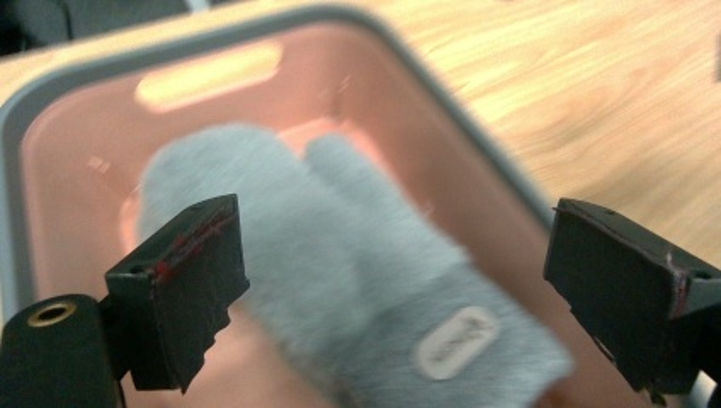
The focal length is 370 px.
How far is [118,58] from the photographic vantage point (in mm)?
184

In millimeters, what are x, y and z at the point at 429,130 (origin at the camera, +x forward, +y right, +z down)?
(202, 37, -41)

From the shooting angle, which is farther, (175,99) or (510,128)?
(510,128)

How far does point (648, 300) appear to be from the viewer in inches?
2.56

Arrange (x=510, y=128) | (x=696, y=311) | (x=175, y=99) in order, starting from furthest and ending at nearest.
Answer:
1. (x=510, y=128)
2. (x=175, y=99)
3. (x=696, y=311)

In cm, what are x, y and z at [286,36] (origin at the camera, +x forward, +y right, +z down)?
(21.3, -4.3, -9.7)

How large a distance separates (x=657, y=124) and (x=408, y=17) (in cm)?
24.1

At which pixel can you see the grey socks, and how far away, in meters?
(339, 279), 0.157 meters

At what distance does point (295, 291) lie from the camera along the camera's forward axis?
15.3 centimetres

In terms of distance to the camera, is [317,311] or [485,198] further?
[485,198]

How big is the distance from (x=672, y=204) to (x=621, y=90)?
0.118 meters

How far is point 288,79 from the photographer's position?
23.8 centimetres

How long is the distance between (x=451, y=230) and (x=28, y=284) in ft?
0.630

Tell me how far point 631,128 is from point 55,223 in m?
0.396

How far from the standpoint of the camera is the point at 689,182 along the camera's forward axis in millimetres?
279

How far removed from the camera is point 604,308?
0.076 meters

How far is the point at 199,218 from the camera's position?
0.080 meters

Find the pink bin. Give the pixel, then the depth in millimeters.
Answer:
(356, 94), 252 millimeters

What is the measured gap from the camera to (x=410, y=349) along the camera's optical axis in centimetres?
13.8
